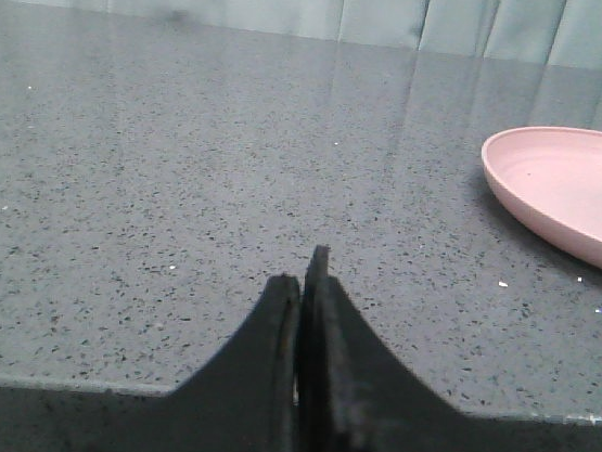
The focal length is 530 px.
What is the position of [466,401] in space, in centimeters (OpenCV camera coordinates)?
(6.0, 6.3, 19.7)

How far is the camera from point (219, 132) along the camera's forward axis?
15.49 inches

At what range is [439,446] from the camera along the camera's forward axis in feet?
0.202

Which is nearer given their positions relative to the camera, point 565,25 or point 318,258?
point 318,258

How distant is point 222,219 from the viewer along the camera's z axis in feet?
0.944

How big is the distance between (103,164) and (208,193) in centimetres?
7.3

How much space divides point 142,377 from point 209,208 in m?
0.122

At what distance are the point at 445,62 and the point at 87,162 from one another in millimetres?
517

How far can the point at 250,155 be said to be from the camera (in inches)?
14.35

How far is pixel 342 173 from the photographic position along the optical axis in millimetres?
354

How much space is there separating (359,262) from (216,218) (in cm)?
8.1

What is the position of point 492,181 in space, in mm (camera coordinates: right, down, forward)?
(112, -26, 308)

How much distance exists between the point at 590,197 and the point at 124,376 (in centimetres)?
31.3

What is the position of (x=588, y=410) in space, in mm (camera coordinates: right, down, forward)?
(105, 67, 200)

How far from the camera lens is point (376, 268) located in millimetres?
263

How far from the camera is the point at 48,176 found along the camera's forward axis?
0.308 m

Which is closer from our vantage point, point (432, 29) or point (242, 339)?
point (242, 339)

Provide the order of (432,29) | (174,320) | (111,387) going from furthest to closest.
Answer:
(432,29) → (174,320) → (111,387)

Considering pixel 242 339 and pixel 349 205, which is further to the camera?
pixel 349 205

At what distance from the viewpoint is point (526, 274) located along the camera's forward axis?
27.2cm

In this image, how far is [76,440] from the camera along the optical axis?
0.192m

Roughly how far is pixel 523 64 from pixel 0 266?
0.710m

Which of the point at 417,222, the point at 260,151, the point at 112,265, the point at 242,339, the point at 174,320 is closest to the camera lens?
the point at 242,339
